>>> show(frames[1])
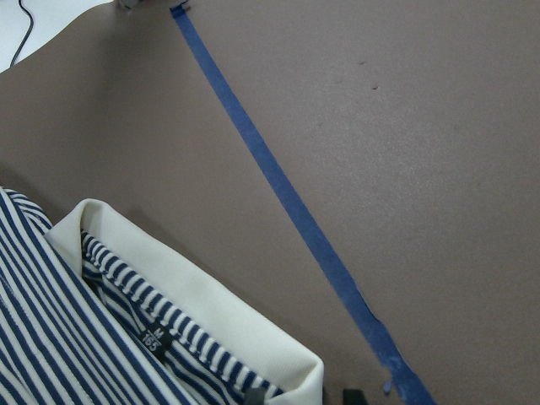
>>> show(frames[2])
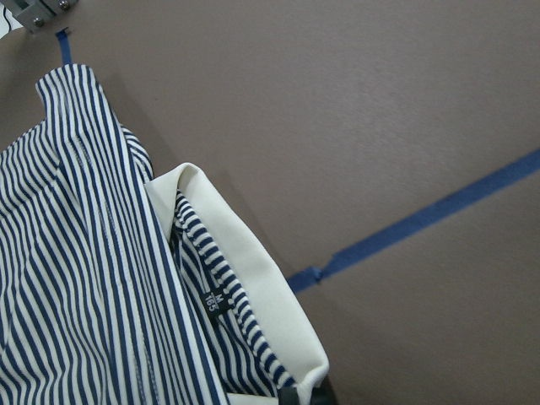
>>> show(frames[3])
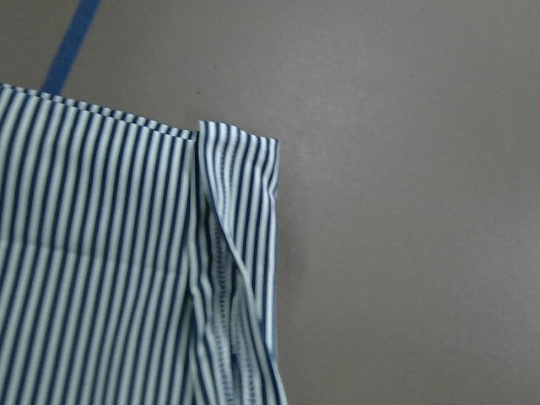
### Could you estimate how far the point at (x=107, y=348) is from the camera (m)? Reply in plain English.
In camera coordinates, the point at (x=107, y=348) has a depth of 0.190 m.

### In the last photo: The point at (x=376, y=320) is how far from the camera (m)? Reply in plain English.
The distance from the camera to the point at (x=376, y=320) is 0.241 m.

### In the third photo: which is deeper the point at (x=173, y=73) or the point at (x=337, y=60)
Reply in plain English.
Between the point at (x=173, y=73) and the point at (x=337, y=60), the object deeper in the scene is the point at (x=337, y=60).

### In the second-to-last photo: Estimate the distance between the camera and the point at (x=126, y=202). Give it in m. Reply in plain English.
From the lens, the point at (x=126, y=202) is about 0.222 m away.

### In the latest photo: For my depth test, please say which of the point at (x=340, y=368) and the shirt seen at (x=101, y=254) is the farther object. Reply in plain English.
As for the point at (x=340, y=368) and the shirt seen at (x=101, y=254), the farther away is the point at (x=340, y=368).

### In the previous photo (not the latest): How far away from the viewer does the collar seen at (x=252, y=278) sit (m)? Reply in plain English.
As far as I can tell, the collar seen at (x=252, y=278) is 0.189 m from the camera.

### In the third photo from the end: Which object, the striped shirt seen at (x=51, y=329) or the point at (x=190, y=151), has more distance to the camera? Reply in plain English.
For the striped shirt seen at (x=51, y=329) versus the point at (x=190, y=151), the deeper object is the point at (x=190, y=151).

